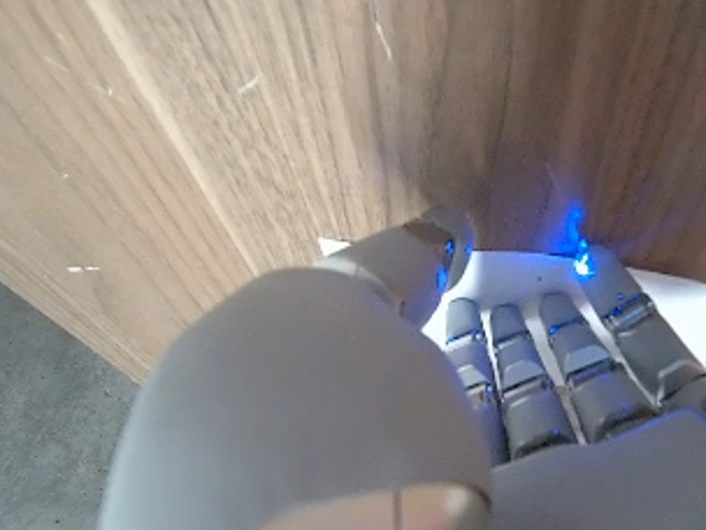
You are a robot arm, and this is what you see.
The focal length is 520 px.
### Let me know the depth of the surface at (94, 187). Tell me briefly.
The camera depth at the surface at (94, 187) is 16.3 cm.

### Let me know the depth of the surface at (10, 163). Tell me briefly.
The camera depth at the surface at (10, 163) is 16.2 cm.

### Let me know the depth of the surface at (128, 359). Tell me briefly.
The camera depth at the surface at (128, 359) is 25.0 cm.

